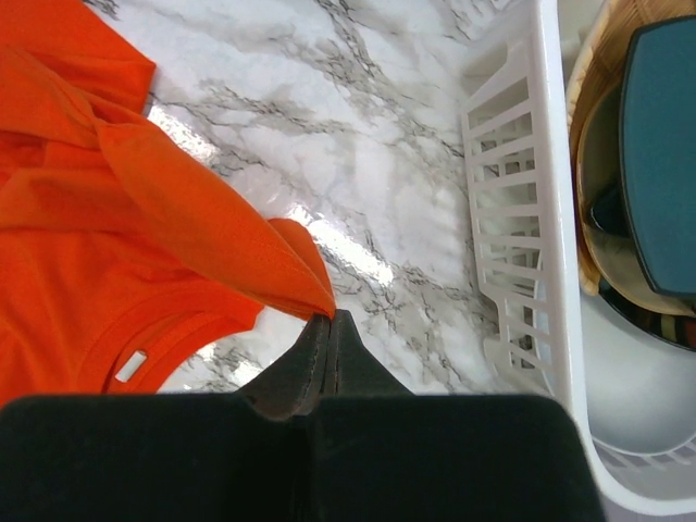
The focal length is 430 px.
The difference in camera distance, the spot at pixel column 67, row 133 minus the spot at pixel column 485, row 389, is -14 centimeters.
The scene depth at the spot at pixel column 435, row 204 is 39 centimeters.
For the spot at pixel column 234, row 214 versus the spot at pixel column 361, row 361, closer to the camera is the spot at pixel column 361, row 361.
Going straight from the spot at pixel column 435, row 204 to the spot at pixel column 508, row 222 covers 8 centimeters.
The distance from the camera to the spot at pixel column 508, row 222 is 34 centimeters.
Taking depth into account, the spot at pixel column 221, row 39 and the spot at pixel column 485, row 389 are 40 centimeters apart.
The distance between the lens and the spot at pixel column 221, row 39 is 34 centimeters.
